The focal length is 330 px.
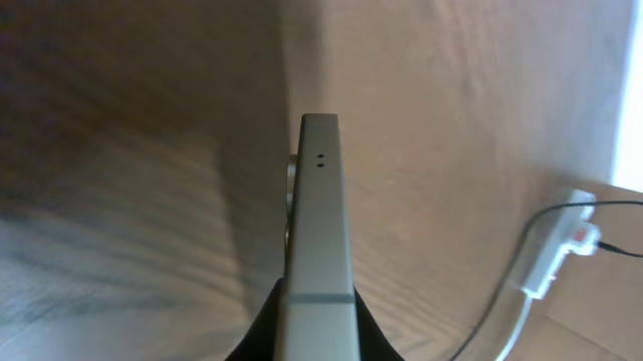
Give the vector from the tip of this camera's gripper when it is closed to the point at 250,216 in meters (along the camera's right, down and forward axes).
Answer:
(-0.031, -0.018, 0.048)

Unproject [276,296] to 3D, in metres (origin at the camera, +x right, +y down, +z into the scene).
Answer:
(-0.011, 0.028, 0.079)

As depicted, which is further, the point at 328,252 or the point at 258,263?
the point at 258,263

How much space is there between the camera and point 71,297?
0.107m

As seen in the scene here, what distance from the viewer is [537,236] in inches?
20.23

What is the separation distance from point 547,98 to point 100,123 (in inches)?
15.40

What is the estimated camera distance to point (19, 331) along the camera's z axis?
101 millimetres

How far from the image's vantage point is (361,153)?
176 mm

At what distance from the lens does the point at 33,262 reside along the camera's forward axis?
9.7cm

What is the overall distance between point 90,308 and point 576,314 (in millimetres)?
1094

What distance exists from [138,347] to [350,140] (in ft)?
0.425

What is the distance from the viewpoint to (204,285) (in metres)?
0.139

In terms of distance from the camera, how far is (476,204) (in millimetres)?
306

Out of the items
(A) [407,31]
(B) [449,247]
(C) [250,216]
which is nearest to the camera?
(C) [250,216]

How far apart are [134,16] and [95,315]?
10.1 centimetres

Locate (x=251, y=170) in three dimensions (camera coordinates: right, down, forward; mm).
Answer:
(-30, -4, 136)

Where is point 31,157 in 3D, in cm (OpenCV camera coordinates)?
(-8.1, -0.6, 8.9)

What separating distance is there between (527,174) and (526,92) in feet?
0.402

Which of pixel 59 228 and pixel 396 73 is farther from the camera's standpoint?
pixel 396 73

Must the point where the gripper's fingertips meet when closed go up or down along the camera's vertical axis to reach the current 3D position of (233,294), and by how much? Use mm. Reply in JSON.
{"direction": "down", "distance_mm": 19}

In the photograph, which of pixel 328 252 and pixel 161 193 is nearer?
pixel 328 252

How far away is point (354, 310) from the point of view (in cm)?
6.6

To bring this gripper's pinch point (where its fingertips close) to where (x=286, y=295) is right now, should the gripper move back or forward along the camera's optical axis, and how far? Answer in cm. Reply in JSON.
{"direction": "back", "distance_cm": 2.8}

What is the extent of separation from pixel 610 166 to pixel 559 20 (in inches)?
27.65

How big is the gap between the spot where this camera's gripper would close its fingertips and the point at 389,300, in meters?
0.177

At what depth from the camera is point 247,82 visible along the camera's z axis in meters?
0.122

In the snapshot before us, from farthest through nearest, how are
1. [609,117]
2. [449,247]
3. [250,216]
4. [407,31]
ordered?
1. [609,117]
2. [449,247]
3. [407,31]
4. [250,216]
